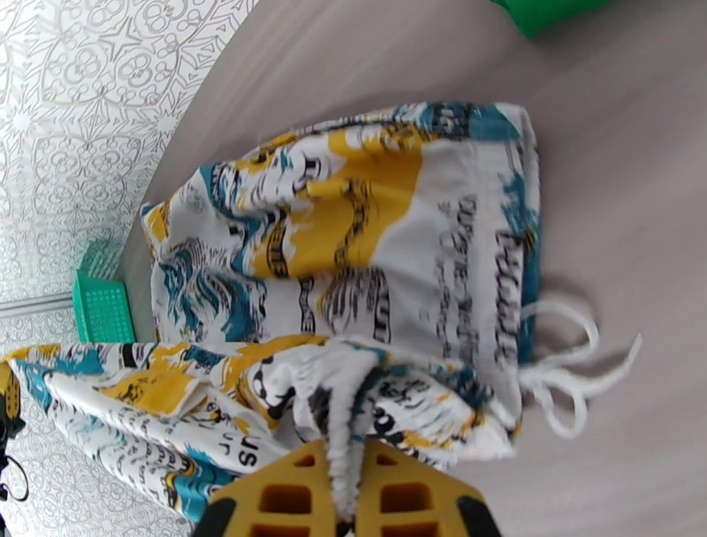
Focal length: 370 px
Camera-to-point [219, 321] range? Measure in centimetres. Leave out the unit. 32.3
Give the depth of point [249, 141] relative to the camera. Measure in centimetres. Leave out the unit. 28.6
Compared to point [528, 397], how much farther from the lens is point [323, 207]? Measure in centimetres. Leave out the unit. 5.9
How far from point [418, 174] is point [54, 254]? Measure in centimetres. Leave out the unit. 70.9
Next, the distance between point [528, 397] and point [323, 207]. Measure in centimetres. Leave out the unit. 15.5
